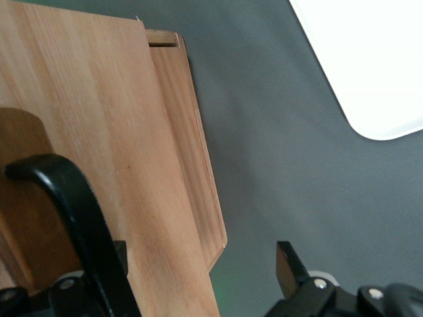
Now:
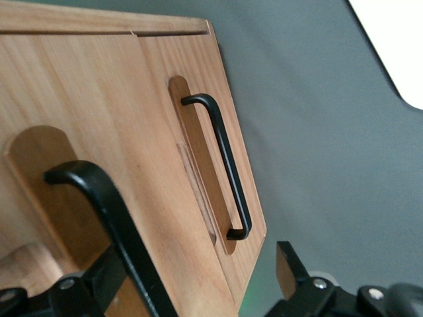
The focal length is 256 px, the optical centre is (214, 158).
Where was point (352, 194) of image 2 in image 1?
[305, 214]
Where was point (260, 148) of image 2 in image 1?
[222, 160]
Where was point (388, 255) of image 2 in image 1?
[338, 278]
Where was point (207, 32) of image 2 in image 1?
[176, 45]
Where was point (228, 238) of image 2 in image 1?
hidden
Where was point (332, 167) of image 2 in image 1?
[287, 186]
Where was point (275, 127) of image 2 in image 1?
[237, 141]
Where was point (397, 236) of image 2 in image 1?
[346, 261]
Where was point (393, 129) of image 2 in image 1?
[343, 154]
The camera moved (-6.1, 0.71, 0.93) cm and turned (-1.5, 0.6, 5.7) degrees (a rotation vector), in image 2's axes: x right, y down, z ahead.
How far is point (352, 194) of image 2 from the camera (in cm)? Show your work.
Same point in image 1: (305, 214)
Lens distortion: small
With the camera's turn undone = (305, 214) rotated by (1.5, -0.6, -5.7) degrees = (306, 198)
Shift in x = 306 − 352 = -46 px
Pixels from centre = 306 − 214 = 92 px
Depth = (focal length × move right − pixels from centre × move ahead) ÷ shift = (256 × (-6.1) − 92 × 0.93) ÷ (-46) = (-1561.6 − 85.56) ÷ (-46) = -1647.16 ÷ (-46) = 35.8 cm
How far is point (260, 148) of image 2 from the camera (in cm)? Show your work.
Same point in image 1: (222, 160)
Lens distortion: small
With the camera's turn undone = (222, 160) rotated by (1.5, -0.6, -5.7) degrees = (219, 153)
Shift in x = 219 − 260 = -41 px
Pixels from centre = 219 − 214 = 5 px
Depth = (focal length × move right − pixels from centre × move ahead) ÷ shift = (256 × (-6.1) − 5 × 0.93) ÷ (-41) = (-1561.6 − 4.65) ÷ (-41) = -1566.25 ÷ (-41) = 38.2 cm
